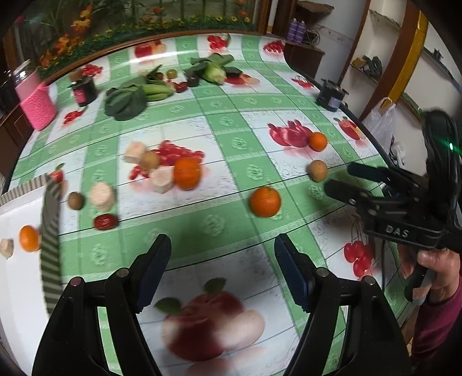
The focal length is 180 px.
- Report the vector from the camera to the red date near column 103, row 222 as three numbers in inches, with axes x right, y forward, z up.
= -4.6, 5.8, -1.3
